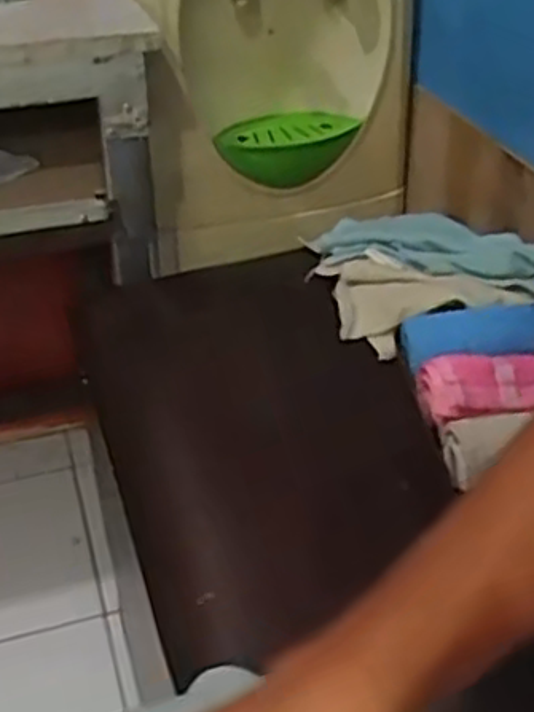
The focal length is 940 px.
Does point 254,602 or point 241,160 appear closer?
point 254,602

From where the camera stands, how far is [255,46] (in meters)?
1.013

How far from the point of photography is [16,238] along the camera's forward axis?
85.8 centimetres

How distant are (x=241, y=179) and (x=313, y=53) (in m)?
0.166

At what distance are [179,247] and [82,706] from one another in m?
0.604

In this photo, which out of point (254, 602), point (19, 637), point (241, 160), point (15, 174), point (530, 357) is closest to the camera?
point (530, 357)

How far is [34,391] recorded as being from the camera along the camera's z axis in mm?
1502

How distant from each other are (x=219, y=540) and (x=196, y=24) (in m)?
0.546

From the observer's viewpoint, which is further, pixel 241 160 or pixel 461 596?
pixel 241 160

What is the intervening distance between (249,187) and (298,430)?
42.6cm

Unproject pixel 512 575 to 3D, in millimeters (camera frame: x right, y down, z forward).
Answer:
(82, 73, 318)

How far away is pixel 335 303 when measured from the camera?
76.1cm

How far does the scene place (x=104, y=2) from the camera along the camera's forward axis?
0.914 m

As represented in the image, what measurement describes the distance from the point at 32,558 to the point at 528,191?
0.840 metres

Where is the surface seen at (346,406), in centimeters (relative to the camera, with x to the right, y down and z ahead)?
(6.1, 3.8, 72.1)

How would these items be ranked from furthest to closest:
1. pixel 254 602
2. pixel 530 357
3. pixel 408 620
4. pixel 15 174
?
pixel 15 174
pixel 254 602
pixel 530 357
pixel 408 620

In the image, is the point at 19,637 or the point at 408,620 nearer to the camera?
the point at 408,620

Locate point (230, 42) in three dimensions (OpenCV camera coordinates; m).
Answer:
(-0.040, -0.340, 0.995)

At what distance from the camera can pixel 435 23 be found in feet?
3.264

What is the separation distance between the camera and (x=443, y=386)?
610mm

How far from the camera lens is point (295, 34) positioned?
40.33 inches

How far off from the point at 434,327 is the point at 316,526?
0.578 feet

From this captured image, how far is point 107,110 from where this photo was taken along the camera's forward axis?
83.1 centimetres
